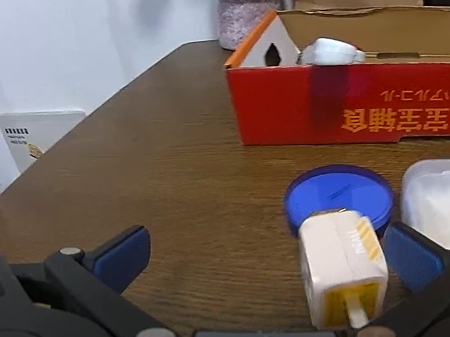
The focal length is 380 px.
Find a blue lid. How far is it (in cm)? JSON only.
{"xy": [329, 187], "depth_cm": 24.1}
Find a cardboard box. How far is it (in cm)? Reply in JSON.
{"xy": [439, 84], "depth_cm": 26.3}
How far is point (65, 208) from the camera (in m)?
0.276
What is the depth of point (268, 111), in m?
0.303
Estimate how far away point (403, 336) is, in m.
0.059
